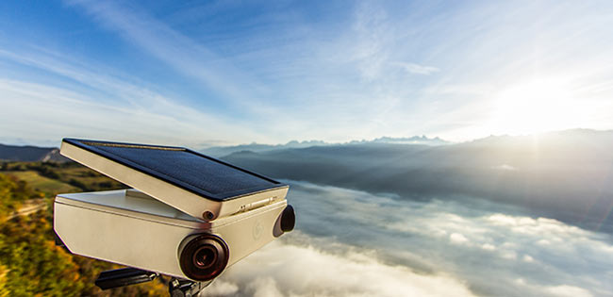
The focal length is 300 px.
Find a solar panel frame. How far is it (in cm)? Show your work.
Location: (169, 178)
Endpoints: (63, 140), (286, 186)
Size in the image = sqrt((286 - 63)^2 + (186 - 140)^2) = 228 px
True size ≈ 19.0 cm
Depth = focal length * true size / size in the image = 300 * 19.0 / 228 = 25.0 cm
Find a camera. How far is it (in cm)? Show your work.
Location: (169, 210)
Endpoints: (56, 201), (293, 222)
Size in the image = sqrt((293 - 56)^2 + (222 - 201)^2) = 238 px
True size ≈ 20.4 cm
Depth = focal length * true size / size in the image = 300 * 20.4 / 238 = 25.7 cm
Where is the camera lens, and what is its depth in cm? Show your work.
Location: (204, 257)
Endpoints: (183, 272), (224, 242)
Size in the image = sqrt((224 - 183)^2 + (272 - 242)^2) = 51 px
True size ≈ 3.9 cm
Depth = focal length * true size / size in the image = 300 * 3.9 / 51 = 22.9 cm
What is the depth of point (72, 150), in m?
0.28
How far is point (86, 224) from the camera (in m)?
0.27
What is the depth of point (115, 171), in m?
0.26
